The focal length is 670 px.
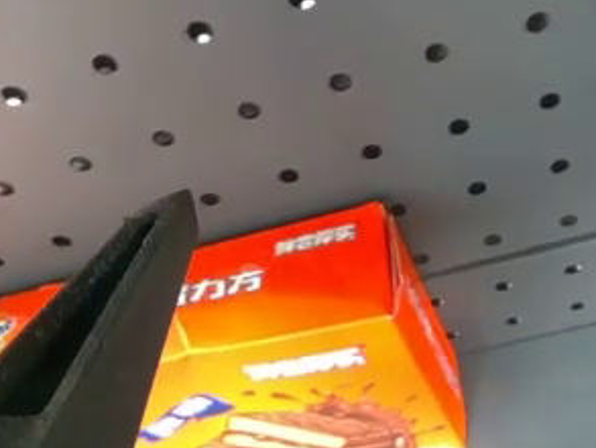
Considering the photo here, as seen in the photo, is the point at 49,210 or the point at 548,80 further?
the point at 49,210

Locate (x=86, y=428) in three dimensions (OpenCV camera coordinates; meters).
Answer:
(-0.027, 0.027, 0.090)

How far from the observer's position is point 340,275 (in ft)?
0.592

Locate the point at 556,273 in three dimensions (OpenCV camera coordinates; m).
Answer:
(0.091, 0.017, 0.224)

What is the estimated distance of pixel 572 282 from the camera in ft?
0.744

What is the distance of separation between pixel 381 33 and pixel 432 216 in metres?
0.066

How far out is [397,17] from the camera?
156 mm

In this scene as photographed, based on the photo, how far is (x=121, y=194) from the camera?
200 mm

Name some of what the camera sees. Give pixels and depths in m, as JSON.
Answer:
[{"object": "back orange box", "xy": [186, 383], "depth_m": 0.199}]

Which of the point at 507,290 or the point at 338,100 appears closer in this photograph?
the point at 338,100

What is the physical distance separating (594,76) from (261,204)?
3.92 inches

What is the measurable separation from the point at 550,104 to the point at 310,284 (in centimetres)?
8.0

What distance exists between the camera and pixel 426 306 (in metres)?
0.213

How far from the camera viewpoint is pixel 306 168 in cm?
19.1

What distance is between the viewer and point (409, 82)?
0.169 metres

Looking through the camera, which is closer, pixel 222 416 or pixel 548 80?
pixel 548 80

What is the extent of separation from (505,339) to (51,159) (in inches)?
6.71

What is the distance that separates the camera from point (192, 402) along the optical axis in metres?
0.207
